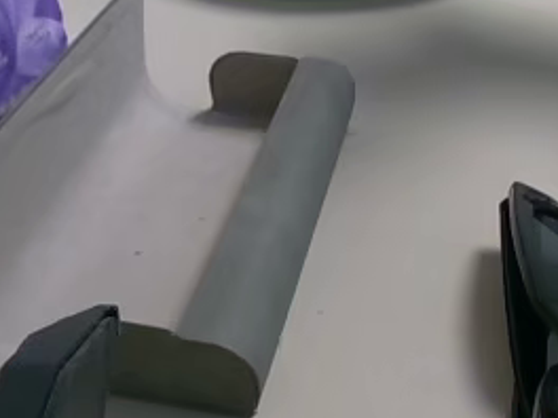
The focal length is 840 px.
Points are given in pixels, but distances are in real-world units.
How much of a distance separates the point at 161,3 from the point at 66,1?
0.05 m

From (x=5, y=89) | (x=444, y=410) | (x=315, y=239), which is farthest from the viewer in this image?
(x=5, y=89)

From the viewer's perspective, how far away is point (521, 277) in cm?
24.4

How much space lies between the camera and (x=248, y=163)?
1.057ft

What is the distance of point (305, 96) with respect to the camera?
309mm

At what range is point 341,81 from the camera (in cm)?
32.6

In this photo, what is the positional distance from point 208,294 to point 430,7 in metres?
0.27

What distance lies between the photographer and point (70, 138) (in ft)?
0.93

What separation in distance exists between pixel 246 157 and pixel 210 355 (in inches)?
5.05

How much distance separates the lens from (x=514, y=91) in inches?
14.51

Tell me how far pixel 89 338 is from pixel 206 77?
0.28 m

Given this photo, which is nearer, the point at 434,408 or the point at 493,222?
the point at 434,408

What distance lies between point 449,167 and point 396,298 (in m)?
0.08

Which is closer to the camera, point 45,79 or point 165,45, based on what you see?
point 45,79

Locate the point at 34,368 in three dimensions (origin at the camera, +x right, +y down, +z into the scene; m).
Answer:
(-0.030, 0.019, 0.099)

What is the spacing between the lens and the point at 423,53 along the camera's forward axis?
0.40m

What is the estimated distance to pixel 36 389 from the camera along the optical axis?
95 millimetres

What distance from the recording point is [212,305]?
0.721 feet

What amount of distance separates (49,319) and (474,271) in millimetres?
136

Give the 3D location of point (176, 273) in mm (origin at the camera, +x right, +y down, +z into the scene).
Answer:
(-33, 21, 270)

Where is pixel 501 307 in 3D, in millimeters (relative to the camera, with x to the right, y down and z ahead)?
(69, 31, 258)

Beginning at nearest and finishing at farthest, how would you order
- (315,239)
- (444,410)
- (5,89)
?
(444,410)
(315,239)
(5,89)
